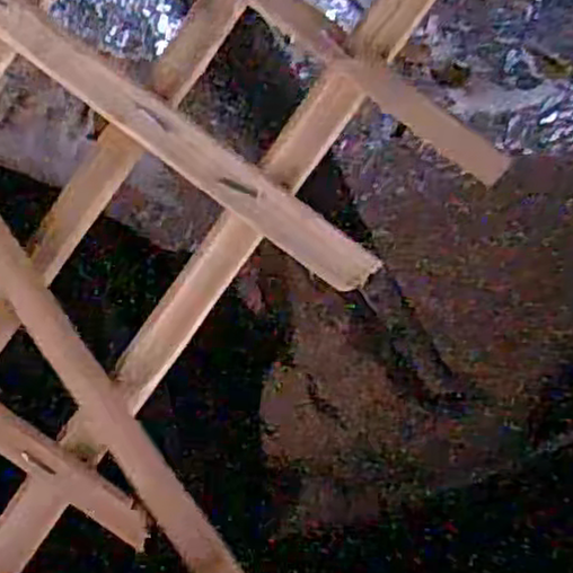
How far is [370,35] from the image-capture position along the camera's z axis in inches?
14.37

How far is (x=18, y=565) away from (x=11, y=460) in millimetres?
49

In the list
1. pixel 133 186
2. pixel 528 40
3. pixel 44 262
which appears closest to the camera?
pixel 44 262

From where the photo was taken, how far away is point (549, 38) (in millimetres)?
533

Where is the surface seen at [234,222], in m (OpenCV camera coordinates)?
(-0.024, -0.027, 0.356)

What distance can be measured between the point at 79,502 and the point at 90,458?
2.1 cm

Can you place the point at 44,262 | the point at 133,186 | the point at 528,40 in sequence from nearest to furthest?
the point at 44,262
the point at 133,186
the point at 528,40

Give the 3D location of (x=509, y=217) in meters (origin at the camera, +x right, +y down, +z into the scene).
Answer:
(0.137, -0.042, 0.534)

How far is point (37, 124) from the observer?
0.48m

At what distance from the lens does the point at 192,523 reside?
346 millimetres

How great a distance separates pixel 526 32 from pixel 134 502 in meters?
0.38

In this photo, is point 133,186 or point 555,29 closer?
point 133,186

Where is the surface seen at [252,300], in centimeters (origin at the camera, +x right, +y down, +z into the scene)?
(-2.4, 1.0, 51.9)

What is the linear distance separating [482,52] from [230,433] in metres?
0.28

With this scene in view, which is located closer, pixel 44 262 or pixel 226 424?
pixel 44 262

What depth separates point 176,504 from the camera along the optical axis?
0.35 m

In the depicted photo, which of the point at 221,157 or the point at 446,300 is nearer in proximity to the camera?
the point at 221,157

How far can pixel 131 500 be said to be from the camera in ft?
1.14

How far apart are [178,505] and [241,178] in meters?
0.15

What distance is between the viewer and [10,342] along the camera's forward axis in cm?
34.8

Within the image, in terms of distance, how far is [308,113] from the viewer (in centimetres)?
36.3

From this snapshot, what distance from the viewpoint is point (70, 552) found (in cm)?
38.7
